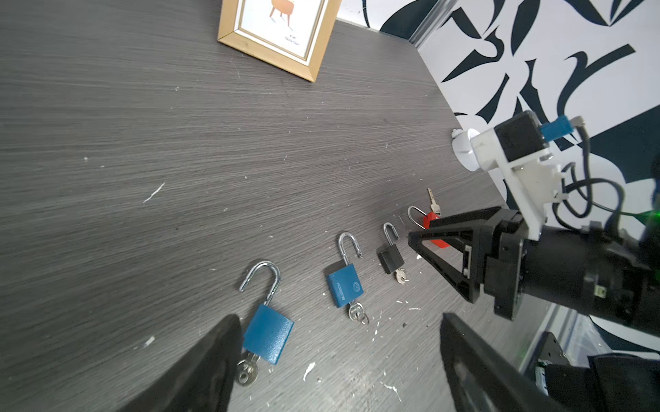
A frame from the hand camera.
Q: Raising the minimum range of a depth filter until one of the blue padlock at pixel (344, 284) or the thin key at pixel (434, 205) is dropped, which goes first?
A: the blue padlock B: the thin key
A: A: the blue padlock
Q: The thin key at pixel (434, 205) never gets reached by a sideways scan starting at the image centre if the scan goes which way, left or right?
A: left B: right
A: A: left
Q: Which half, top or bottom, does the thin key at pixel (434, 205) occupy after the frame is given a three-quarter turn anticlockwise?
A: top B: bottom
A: B: bottom
